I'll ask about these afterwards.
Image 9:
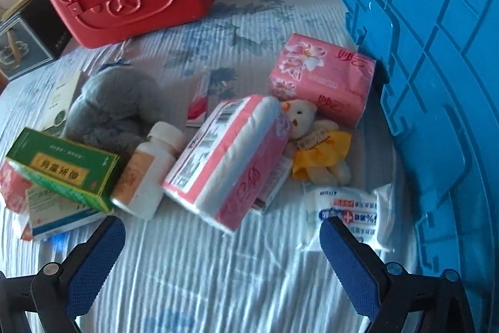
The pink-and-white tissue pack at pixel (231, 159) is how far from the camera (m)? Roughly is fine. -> 0.18
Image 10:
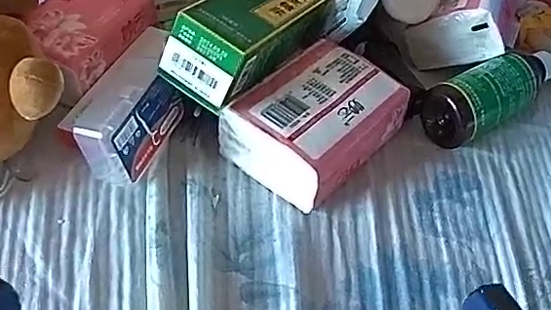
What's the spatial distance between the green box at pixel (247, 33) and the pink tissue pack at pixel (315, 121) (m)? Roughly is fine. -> 0.07
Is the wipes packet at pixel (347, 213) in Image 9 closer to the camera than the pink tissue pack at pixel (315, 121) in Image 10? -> Yes.
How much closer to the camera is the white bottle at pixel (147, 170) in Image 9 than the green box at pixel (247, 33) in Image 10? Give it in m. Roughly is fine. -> 0.17
